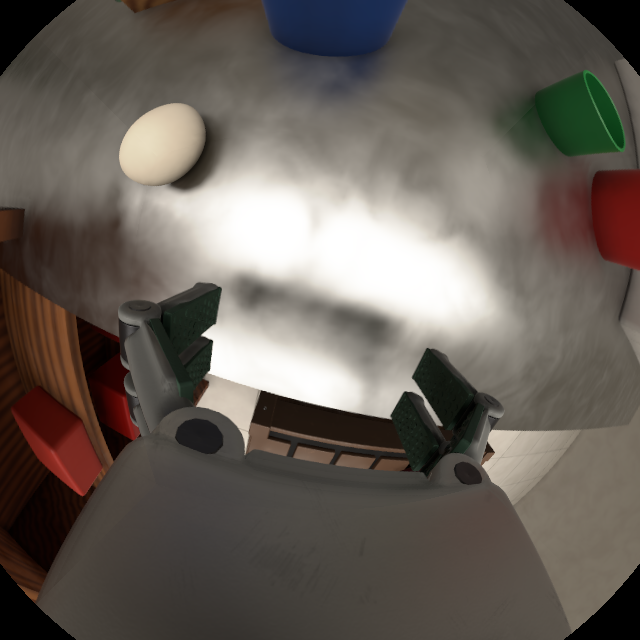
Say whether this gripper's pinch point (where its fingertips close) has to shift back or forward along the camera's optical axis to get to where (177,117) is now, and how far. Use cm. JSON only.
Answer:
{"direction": "back", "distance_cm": 4.3}

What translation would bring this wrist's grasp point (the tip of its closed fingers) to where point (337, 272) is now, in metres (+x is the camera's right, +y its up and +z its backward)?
(0.013, 0.052, -0.023)

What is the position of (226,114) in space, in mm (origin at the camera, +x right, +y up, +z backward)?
(-62, 136, -111)

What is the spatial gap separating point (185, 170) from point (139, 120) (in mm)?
47

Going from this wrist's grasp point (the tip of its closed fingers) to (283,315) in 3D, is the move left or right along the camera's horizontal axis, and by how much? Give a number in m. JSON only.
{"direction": "left", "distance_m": 0.022}

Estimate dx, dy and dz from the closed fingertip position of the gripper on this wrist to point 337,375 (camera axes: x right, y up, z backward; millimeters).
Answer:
(15, -19, -48)

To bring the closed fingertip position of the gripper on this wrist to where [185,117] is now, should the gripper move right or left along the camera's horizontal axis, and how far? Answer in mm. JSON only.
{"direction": "left", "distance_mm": 74}

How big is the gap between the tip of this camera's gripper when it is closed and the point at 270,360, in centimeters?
5.5

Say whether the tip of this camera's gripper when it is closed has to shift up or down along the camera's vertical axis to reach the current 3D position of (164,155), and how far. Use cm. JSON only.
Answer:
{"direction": "up", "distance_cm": 11.1}

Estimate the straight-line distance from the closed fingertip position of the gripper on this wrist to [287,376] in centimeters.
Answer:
5.6

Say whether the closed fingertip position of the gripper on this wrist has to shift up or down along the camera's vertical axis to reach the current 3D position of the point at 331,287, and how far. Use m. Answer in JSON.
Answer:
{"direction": "up", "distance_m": 0.043}

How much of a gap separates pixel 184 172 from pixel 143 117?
0.048 meters

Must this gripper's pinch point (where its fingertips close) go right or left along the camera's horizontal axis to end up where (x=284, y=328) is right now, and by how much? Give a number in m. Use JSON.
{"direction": "left", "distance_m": 0.022}

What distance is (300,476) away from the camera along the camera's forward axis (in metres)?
0.035

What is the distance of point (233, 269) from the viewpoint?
14.8 cm

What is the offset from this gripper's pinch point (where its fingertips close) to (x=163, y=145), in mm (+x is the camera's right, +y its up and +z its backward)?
(-82, 115, 41)

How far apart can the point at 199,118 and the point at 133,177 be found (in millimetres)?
52

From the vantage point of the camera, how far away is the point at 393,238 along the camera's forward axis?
5.62 inches

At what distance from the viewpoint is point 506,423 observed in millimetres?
207

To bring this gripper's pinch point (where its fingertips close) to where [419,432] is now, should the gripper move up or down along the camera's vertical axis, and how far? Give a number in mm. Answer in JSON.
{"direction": "down", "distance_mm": 35}
